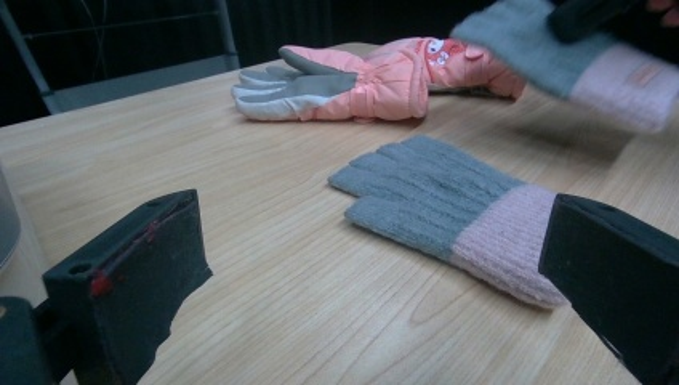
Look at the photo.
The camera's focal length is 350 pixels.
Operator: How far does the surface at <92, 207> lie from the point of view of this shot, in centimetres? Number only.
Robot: 23.9
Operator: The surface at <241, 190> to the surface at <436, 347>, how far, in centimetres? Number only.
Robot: 16.6
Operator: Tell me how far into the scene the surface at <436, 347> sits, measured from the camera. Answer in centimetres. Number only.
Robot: 14.0
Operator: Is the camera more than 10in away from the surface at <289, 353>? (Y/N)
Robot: N.
